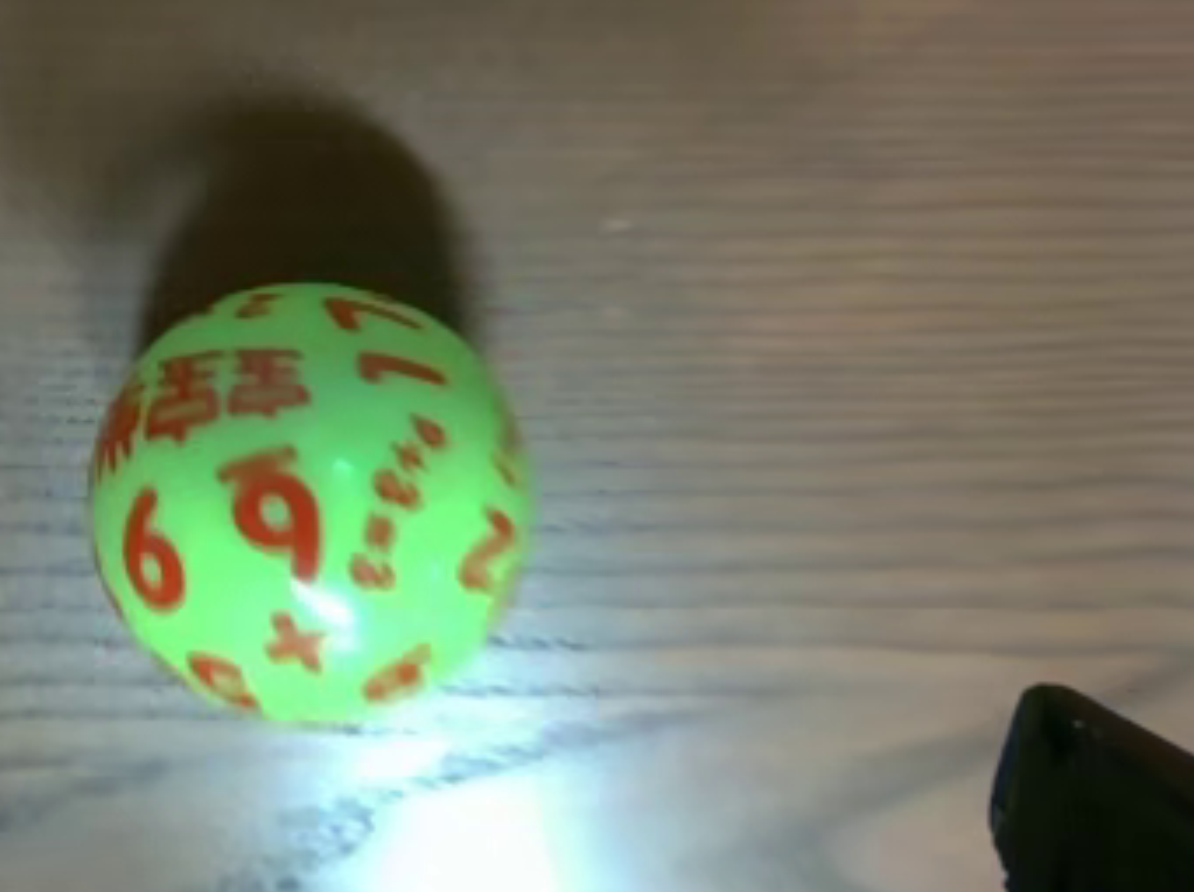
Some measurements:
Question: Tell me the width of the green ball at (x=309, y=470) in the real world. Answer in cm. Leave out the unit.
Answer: 6.1

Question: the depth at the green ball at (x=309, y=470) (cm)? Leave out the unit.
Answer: 14.5

